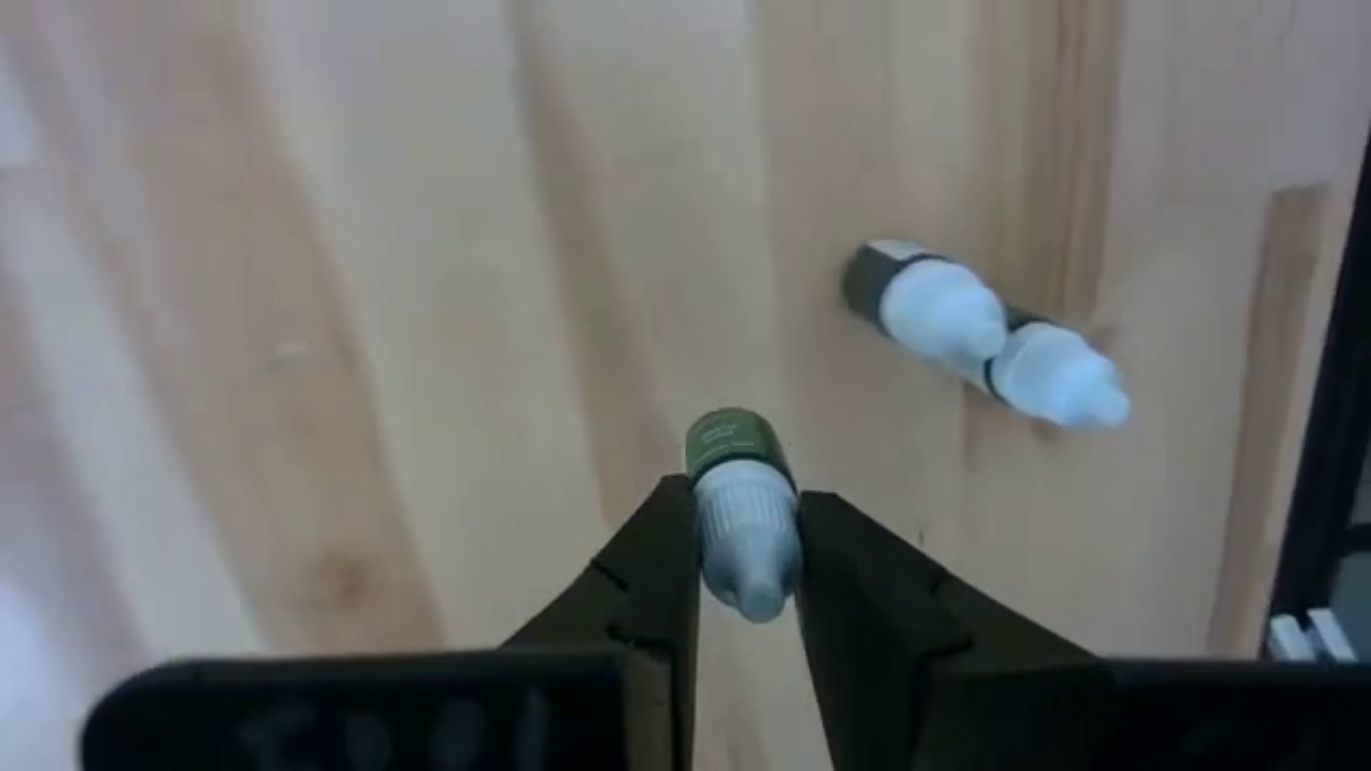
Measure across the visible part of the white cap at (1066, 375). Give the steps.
True size ~ 1.6 cm
Opposite edges: (1045, 418), (1084, 342)
Size in pixels = sqrt((1084 - 1045)**2 + (418 - 342)**2) = 85 px
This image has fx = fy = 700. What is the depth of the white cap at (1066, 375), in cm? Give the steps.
Distance from the camera = focal length * true size / size in pixels = 700 * 1.6 / 85 = 13.2 cm
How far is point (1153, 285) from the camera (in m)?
0.166
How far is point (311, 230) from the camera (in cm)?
13.6
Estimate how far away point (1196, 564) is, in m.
0.199
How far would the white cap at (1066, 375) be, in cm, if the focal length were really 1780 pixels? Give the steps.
Distance from the camera = focal length * true size / size in pixels = 1780 * 1.6 / 85 = 33.5 cm
